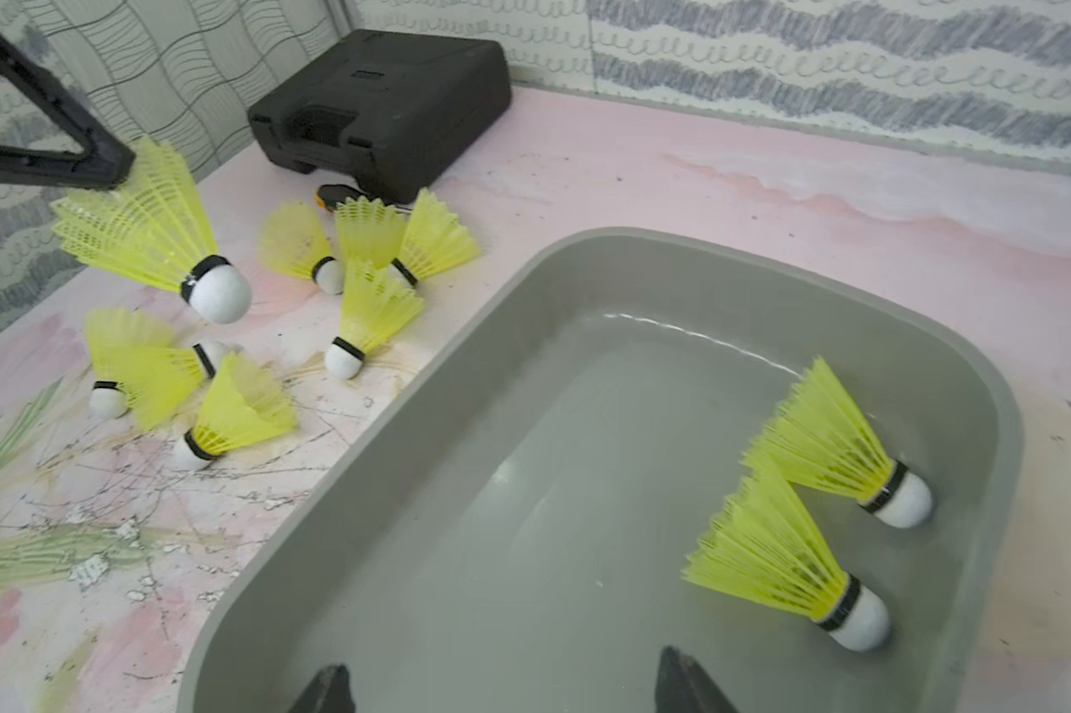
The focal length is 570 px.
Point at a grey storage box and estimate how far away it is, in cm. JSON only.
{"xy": [241, 602], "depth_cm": 26.6}
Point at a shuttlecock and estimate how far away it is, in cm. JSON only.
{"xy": [152, 225], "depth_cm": 25.0}
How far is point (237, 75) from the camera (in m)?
0.71
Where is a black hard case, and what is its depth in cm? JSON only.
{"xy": [389, 103], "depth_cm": 53.8}
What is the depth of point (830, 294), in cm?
29.5
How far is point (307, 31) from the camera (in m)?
0.77
